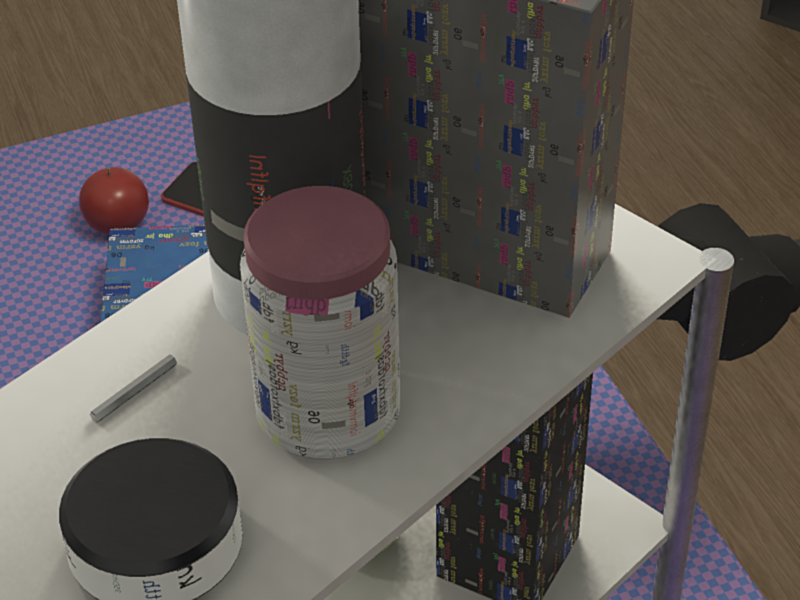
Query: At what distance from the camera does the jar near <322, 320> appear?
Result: 0.804 m
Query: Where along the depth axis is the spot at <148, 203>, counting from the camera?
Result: 1.735 m
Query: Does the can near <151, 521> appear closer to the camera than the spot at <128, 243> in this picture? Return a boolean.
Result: true
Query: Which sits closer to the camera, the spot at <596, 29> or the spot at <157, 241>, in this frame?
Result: the spot at <596, 29>
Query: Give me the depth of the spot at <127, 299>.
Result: 1.589 m
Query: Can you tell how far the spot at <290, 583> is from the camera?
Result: 0.821 m
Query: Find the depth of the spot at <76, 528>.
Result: 0.802 m
